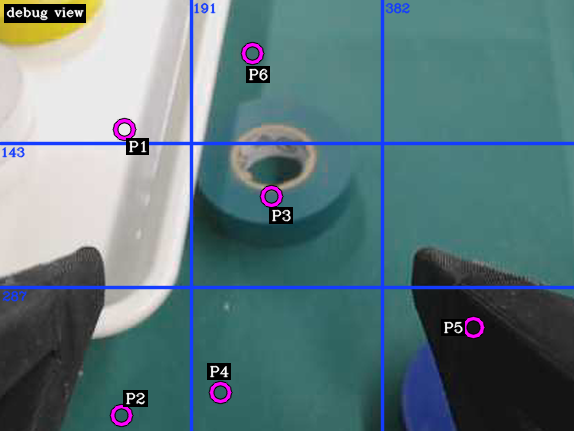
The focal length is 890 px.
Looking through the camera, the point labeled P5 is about 13.5 centimeters away.
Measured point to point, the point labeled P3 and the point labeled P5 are 24.0 centimeters apart.
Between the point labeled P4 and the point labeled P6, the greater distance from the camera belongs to the point labeled P6.
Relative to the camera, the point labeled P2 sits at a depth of 33.4 centimeters.
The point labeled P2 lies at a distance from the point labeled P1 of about 14.2 centimeters.
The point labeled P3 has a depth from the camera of 37.1 centimeters.
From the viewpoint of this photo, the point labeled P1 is 41.5 centimeters away.
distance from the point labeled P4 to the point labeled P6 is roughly 18.4 centimeters
